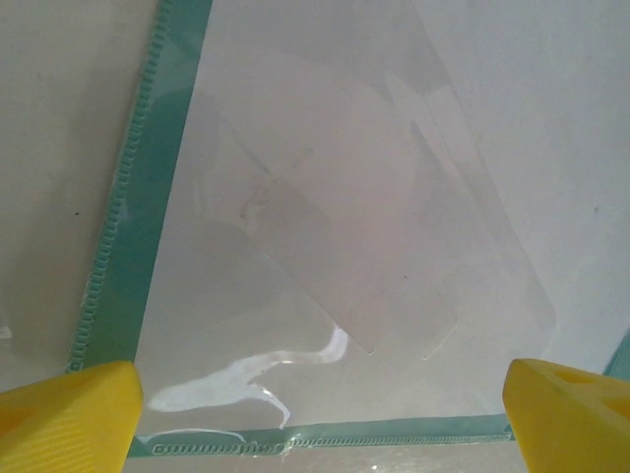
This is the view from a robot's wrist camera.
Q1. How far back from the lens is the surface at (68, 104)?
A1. 8.6 centimeters.

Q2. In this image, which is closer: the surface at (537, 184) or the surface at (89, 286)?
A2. The surface at (89, 286).

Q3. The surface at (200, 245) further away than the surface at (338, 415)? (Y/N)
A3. N.

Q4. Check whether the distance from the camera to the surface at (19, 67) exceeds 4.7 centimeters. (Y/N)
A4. Y.

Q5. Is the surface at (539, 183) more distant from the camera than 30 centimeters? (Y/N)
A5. N.

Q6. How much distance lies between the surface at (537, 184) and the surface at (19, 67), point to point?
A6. 16.7 centimeters.

